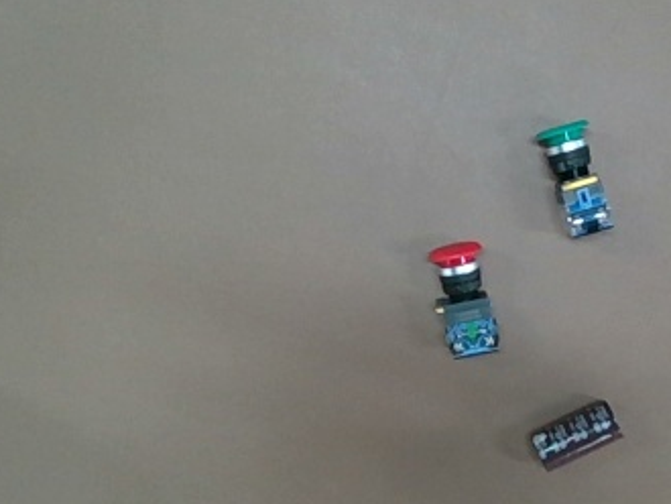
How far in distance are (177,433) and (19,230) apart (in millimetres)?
189

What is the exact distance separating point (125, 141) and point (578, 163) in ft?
1.07

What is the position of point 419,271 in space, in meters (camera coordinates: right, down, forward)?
(0.063, 0.014, 0.577)

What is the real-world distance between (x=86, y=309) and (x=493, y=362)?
0.994 ft

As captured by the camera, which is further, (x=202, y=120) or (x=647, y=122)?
(x=202, y=120)

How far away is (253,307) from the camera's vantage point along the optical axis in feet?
1.96

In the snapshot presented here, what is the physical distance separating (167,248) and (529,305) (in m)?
0.27

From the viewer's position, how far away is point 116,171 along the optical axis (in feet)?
1.98

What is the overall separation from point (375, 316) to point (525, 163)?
15.7 centimetres

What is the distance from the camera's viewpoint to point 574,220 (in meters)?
0.53

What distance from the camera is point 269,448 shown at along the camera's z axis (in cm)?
60.6

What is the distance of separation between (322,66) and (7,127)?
233mm

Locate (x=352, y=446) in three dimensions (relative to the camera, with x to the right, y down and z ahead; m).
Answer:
(0.014, 0.146, 0.597)

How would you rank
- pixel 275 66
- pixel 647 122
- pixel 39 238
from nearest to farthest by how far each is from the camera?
pixel 647 122, pixel 275 66, pixel 39 238

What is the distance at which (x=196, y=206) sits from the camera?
0.60m

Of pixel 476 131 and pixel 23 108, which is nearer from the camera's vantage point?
pixel 476 131

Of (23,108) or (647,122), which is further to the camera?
(23,108)

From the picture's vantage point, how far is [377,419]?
59.2 centimetres

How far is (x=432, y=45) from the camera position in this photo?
559 mm

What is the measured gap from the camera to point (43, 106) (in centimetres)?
60.6

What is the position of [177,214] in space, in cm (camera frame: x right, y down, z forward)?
(-11.2, -2.7, 59.9)

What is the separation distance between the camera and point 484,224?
566 millimetres

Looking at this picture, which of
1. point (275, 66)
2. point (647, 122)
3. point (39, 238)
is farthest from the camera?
point (39, 238)
